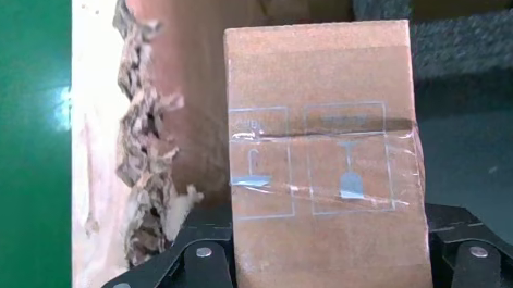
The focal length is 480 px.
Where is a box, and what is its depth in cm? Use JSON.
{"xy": [330, 236], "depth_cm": 12.9}
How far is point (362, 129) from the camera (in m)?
0.132
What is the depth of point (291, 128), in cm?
13.3
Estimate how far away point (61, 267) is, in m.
0.395
